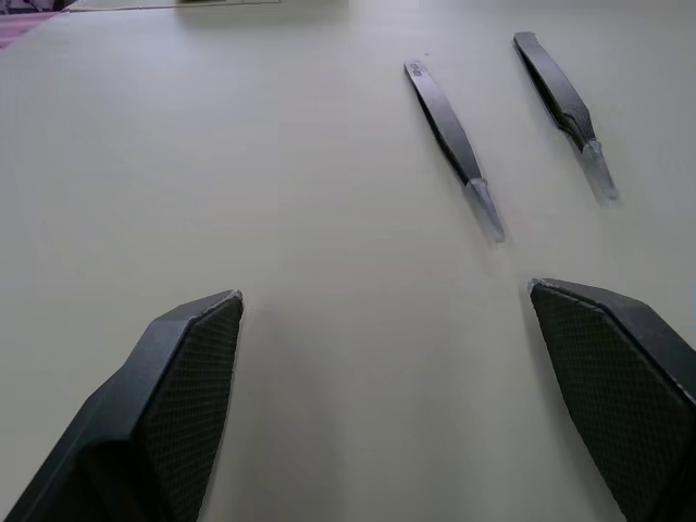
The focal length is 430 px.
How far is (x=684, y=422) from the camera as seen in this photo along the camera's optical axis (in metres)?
0.054

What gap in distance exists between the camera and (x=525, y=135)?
14.6 cm

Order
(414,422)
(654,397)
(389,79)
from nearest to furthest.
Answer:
(654,397) → (414,422) → (389,79)

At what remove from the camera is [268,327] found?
0.101 metres

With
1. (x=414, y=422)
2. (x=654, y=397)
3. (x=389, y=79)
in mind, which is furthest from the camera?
(x=389, y=79)

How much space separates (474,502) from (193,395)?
0.055m

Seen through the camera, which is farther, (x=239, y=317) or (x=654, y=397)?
(x=239, y=317)

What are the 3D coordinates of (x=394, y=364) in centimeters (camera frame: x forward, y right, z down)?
(9.5, 1.0, 2.3)

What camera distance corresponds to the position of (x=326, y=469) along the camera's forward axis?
0.270ft

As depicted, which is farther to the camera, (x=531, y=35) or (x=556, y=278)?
(x=531, y=35)

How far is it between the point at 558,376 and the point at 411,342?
0.032 meters

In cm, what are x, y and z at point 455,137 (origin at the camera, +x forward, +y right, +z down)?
(13.7, 3.5, -4.0)

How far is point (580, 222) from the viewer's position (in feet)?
0.400

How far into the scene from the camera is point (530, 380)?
9.2 centimetres

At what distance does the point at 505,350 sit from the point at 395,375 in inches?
1.02

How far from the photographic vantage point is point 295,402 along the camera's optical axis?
9.1 centimetres

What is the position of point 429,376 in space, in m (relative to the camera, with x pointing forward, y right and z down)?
(0.093, 0.018, 0.025)

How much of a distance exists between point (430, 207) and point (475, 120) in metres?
0.045

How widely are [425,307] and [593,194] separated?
70 millimetres

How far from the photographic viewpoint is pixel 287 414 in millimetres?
89

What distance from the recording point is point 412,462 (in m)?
0.083

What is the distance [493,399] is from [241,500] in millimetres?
54
